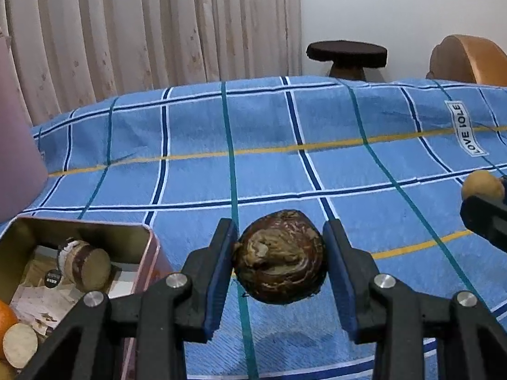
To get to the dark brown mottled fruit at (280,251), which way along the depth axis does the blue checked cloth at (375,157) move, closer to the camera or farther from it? Closer
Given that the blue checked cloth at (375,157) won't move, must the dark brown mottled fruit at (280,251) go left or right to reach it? Right
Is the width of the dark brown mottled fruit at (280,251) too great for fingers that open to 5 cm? No
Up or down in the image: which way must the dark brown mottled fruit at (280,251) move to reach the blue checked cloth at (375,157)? Up
